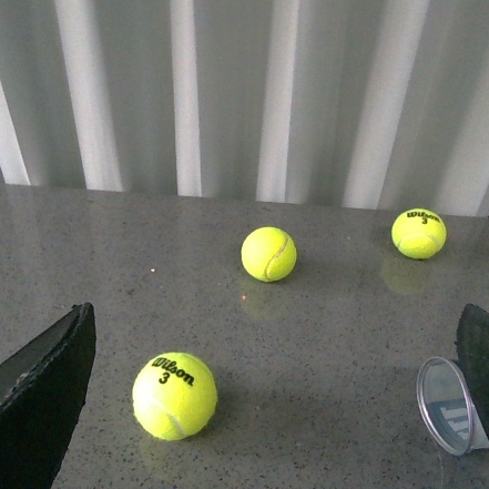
Could you tell me whether the ball @ x=174, y=394 would fit into a gap 3.9 cm wide? no
What's the distance from my viewpoint to the ball @ x=174, y=394, in cm? Just the number. 33.6
